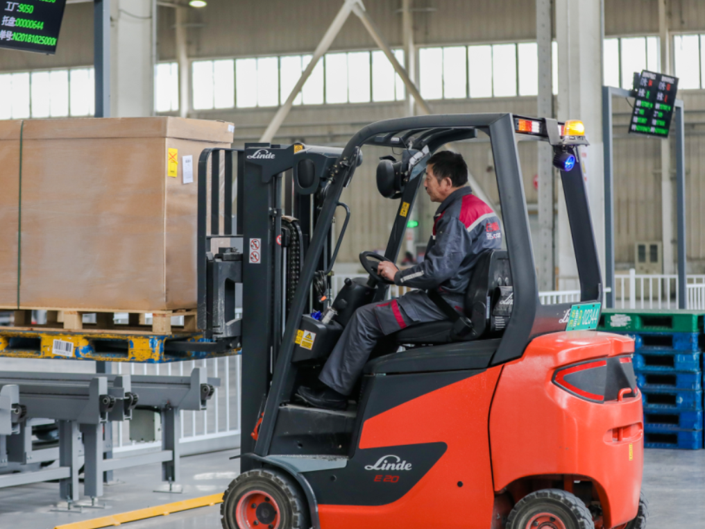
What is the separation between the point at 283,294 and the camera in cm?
593

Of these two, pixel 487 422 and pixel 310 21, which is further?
pixel 310 21

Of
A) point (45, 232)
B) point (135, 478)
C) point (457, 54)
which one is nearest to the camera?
point (45, 232)

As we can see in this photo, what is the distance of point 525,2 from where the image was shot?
29767 mm

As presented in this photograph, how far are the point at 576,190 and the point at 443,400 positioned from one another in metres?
1.29

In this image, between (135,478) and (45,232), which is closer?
(45,232)

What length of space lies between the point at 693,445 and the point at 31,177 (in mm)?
6025

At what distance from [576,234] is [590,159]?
9.33 metres

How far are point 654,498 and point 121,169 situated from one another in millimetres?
3992

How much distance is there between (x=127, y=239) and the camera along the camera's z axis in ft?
20.1

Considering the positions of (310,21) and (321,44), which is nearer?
(321,44)

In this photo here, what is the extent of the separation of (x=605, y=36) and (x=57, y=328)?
1034 inches

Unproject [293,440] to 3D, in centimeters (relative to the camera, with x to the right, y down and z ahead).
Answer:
(-30, 88, 570)

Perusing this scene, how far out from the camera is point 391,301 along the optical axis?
18.1 ft

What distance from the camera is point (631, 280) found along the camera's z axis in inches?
607

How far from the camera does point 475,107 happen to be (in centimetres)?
3017

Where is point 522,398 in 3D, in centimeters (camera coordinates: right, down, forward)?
(77, 61, 521)

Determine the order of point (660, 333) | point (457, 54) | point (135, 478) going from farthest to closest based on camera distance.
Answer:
point (457, 54) > point (660, 333) > point (135, 478)

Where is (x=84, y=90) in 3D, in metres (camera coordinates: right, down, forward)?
(-7.92, -5.13, 33.27)

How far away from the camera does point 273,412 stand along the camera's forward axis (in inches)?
225

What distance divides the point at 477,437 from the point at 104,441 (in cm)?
336

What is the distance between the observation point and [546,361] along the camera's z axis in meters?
5.19
